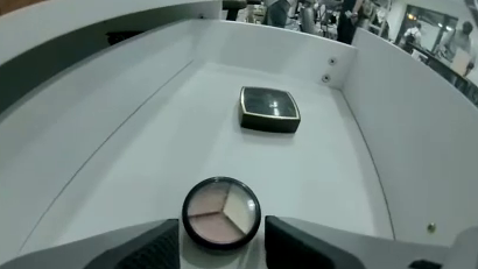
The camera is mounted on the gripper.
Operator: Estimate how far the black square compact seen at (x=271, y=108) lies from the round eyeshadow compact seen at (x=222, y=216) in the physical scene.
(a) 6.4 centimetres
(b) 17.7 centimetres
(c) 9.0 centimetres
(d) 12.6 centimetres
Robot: (d) 12.6 centimetres
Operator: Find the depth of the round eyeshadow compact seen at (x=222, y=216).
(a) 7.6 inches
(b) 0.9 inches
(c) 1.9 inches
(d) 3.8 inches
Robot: (d) 3.8 inches
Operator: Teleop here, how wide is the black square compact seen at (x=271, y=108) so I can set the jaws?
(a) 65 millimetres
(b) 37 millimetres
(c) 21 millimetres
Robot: (a) 65 millimetres
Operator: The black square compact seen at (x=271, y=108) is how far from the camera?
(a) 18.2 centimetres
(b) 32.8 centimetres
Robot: (a) 18.2 centimetres
